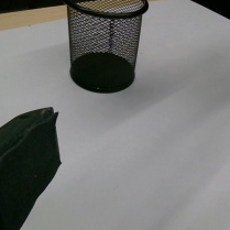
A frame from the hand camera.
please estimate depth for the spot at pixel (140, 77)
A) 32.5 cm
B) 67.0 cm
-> A)
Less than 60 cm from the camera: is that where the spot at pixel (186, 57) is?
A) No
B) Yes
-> B)
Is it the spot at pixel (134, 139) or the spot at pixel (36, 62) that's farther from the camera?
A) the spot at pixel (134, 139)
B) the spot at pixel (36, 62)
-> B)
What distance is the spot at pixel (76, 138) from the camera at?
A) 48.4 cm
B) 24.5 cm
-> B)
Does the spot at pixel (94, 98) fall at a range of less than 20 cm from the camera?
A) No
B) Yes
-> A)
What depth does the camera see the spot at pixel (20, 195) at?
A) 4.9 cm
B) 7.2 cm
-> B)
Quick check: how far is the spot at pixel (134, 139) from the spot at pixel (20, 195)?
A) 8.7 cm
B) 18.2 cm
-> B)
